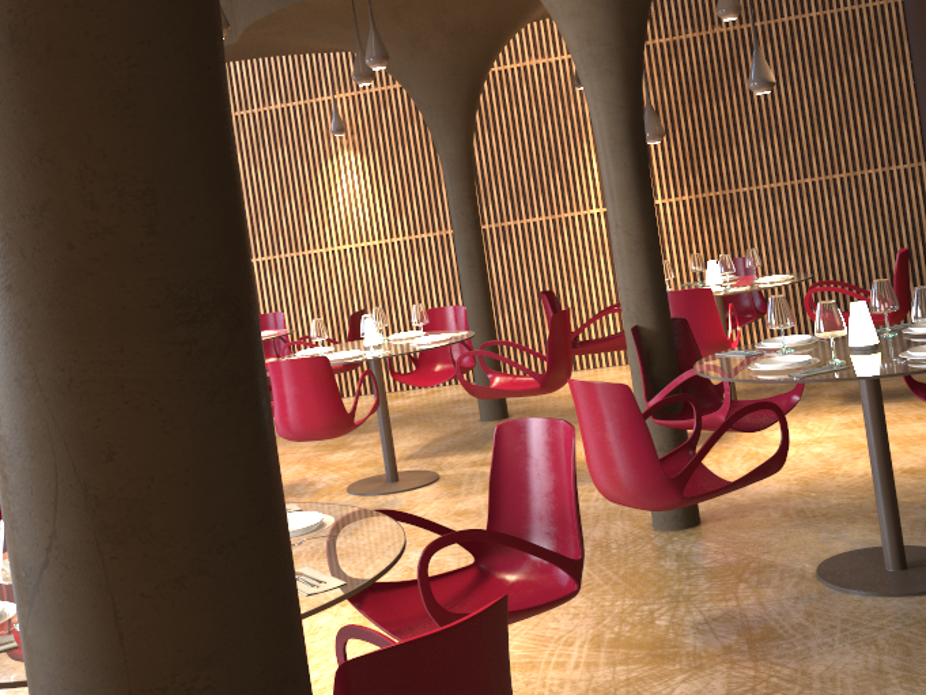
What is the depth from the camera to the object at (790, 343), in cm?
653.4
